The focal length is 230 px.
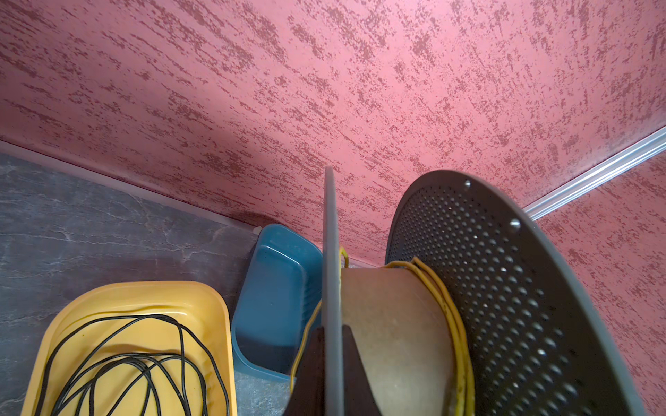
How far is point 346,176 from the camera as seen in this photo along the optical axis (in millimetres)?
473

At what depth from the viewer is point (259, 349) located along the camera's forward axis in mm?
383

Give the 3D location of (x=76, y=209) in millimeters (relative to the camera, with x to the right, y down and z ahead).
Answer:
(-353, 4, 324)

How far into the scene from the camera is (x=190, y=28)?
0.881ft

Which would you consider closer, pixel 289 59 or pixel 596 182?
pixel 289 59

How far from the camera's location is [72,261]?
29.3cm

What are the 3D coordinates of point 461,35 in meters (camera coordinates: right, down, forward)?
(0.177, -0.215, 0.315)

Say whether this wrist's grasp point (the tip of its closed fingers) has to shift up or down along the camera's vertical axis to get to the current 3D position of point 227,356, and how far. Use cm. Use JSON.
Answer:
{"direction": "down", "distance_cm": 12.4}

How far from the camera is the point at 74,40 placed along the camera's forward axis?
26.2cm

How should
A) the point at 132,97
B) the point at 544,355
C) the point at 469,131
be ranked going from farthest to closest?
the point at 469,131 → the point at 132,97 → the point at 544,355

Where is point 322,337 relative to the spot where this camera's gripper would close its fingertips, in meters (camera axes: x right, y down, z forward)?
(-0.002, -0.009, -0.013)

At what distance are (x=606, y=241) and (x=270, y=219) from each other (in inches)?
32.44

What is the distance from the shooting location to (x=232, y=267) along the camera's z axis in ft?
1.423

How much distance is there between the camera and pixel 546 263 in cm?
6.8

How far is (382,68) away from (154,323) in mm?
445

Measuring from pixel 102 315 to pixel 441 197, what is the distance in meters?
0.367

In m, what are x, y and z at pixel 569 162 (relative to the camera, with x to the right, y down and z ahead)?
(0.587, -0.101, 0.572)

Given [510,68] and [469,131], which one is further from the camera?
[469,131]

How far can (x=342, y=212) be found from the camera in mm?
555

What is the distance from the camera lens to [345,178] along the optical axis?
0.475 metres

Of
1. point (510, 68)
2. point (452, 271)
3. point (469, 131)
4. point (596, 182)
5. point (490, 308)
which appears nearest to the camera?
point (490, 308)

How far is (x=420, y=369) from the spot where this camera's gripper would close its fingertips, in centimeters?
4.1

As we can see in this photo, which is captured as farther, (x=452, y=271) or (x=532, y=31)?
(x=532, y=31)

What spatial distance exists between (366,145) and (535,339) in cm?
37.9

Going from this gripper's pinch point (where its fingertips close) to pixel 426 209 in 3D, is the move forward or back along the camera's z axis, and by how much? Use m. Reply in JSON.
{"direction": "forward", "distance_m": 0.045}

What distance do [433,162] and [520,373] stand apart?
45.2 cm

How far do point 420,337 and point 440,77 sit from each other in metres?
0.366
